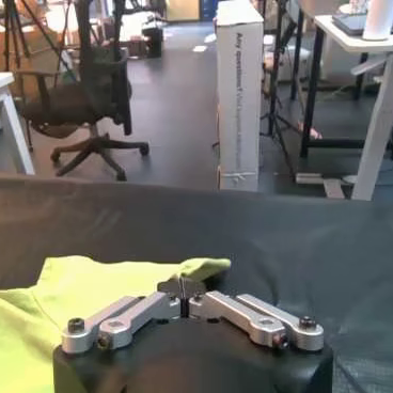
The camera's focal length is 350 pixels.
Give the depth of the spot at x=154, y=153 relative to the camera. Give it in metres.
Around 2.312 m.
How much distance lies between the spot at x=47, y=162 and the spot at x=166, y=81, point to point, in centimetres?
I get 187.0 cm.
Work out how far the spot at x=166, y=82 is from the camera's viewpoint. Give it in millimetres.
Roughly 3623 mm from the viewpoint.
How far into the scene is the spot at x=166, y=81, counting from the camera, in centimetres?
About 365.6 cm from the camera.
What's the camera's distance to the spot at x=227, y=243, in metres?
Maybe 0.336 m.
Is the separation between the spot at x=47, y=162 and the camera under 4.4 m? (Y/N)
Y
